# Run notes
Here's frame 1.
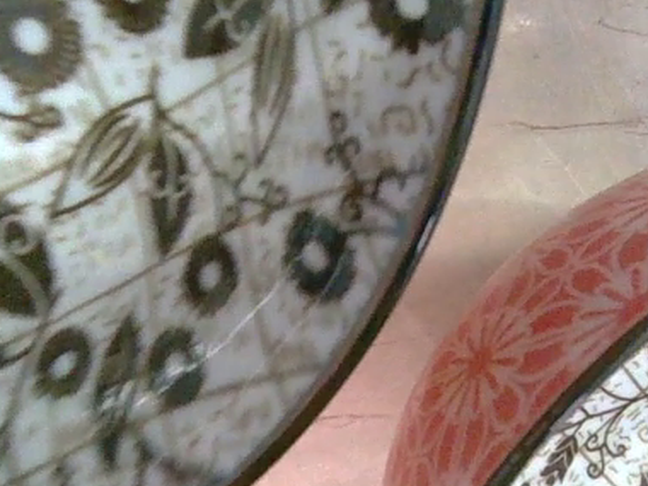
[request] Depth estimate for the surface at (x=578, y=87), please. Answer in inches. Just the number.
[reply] 4.5
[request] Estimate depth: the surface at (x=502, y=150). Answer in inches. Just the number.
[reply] 4.6
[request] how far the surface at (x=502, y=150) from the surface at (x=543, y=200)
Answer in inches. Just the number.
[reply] 0.5
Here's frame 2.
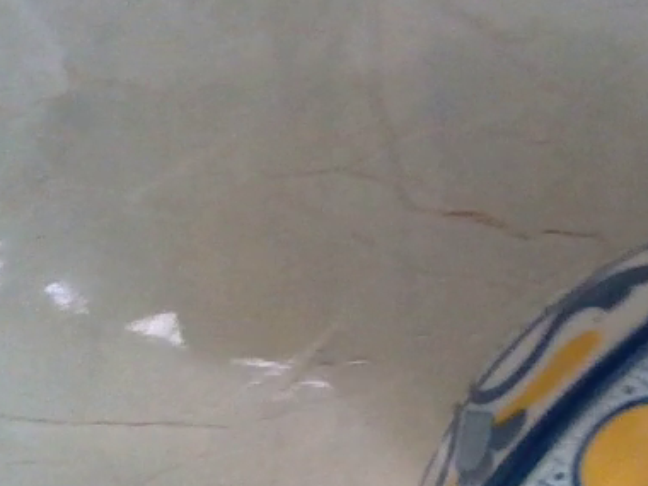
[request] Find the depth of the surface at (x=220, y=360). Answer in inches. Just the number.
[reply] 4.2
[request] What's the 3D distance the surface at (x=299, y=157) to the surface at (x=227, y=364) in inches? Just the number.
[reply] 1.4
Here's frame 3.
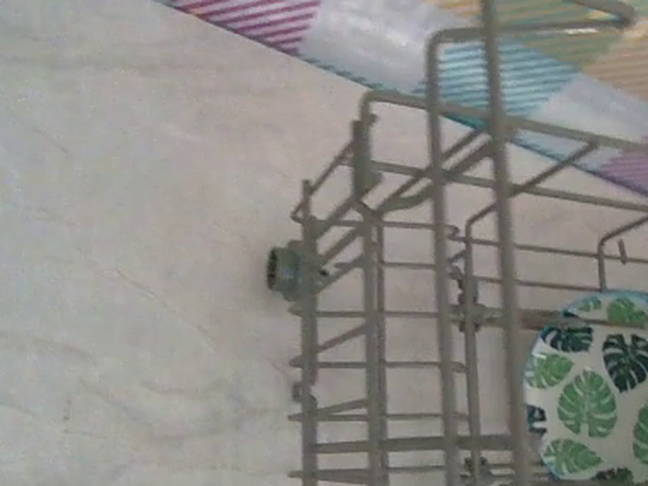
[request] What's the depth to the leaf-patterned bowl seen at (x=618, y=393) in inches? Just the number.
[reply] 16.1
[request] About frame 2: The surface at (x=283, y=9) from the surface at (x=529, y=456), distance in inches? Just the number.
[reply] 2.4
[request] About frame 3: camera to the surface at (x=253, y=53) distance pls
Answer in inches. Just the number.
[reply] 18.1
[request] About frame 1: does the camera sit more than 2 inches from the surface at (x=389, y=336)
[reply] Yes.
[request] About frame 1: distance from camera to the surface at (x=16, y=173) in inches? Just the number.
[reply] 3.2
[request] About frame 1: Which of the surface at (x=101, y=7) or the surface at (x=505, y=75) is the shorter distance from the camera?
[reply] surface at (x=101, y=7)
